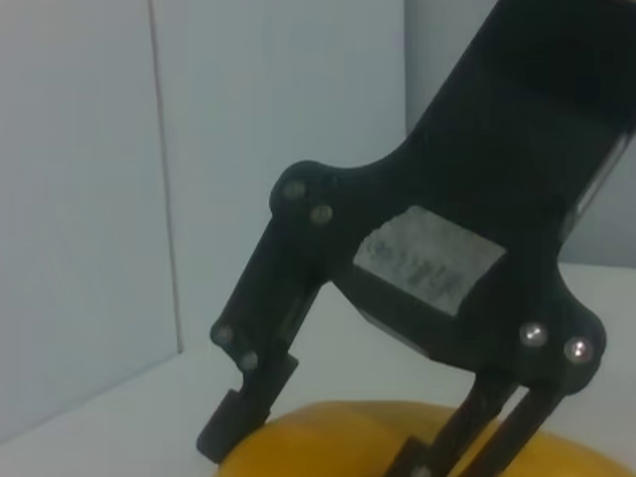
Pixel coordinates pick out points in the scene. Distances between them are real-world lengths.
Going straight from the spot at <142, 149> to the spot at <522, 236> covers 428mm.
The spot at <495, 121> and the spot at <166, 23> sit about 435mm from each other.
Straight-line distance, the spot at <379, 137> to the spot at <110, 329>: 376mm.
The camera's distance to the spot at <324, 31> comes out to 799mm.
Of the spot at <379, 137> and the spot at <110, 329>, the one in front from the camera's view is the spot at <110, 329>.
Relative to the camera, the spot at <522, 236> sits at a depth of 225mm.
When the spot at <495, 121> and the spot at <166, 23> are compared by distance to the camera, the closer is the spot at <495, 121>.
